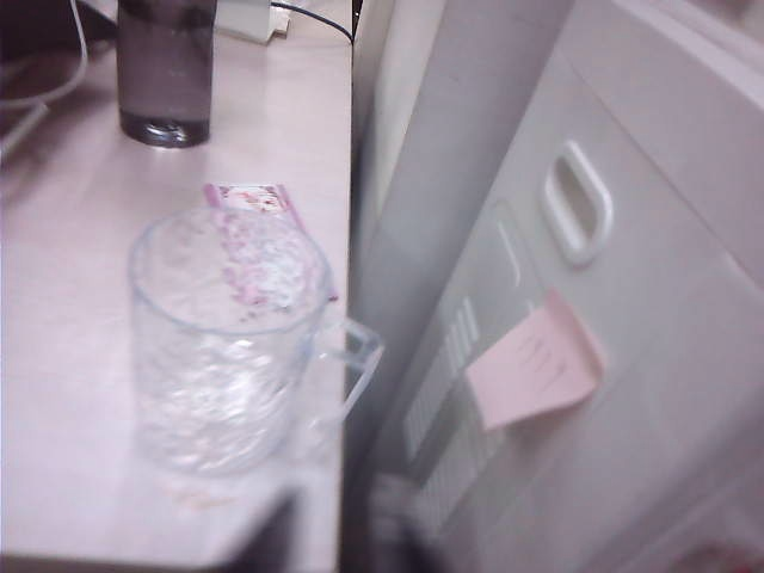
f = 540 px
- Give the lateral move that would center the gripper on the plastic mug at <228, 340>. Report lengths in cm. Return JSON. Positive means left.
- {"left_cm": 5.4}
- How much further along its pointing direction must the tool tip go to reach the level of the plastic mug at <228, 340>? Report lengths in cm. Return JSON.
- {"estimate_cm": 10.5}
